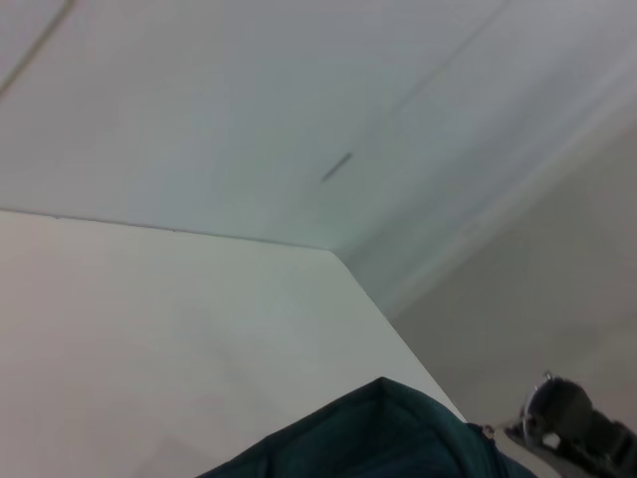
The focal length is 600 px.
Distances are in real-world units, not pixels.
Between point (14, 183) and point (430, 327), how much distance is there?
136.4 cm

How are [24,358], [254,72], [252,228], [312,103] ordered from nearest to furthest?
[24,358], [254,72], [312,103], [252,228]

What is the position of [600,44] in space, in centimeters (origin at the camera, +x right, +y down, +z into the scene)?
(37.3, -25.5, 79.1)

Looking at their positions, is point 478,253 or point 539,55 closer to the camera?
point 539,55

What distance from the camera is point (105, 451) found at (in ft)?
1.076

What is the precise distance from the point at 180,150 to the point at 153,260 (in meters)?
0.102

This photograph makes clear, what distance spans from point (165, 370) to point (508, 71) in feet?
1.639

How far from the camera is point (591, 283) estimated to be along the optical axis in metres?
1.509

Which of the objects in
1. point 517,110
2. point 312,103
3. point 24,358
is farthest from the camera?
point 517,110

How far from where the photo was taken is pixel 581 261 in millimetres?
1513

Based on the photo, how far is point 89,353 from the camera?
0.371m

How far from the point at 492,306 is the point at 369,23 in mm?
1249

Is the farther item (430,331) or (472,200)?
(430,331)

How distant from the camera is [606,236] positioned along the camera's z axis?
1492mm

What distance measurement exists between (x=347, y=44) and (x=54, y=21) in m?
0.223

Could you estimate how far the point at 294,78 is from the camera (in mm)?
451

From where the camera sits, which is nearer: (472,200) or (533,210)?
(472,200)

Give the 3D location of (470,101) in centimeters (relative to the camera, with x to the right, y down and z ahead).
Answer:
(17.8, -15.9, 68.8)

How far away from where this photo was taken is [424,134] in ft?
2.265

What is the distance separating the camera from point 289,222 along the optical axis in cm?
68.7

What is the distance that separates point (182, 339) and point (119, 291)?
5.8cm

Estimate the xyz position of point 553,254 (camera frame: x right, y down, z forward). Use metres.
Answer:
(0.606, 0.032, 1.531)

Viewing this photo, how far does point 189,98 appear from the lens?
0.403m
